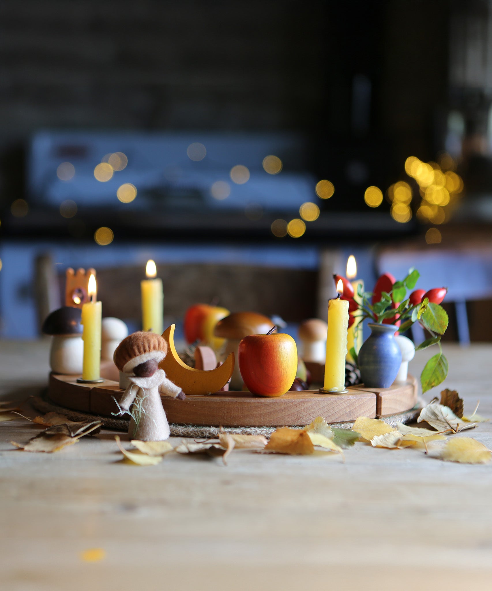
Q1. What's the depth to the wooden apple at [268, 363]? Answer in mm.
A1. 670

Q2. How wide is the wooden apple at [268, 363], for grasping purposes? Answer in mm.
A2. 44

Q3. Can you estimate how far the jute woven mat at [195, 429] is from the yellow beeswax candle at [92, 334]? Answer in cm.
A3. 12.2

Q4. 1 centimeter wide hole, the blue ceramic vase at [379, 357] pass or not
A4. no

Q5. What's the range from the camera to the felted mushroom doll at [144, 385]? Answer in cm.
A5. 63.9

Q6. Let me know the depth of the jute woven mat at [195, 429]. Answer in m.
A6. 0.675

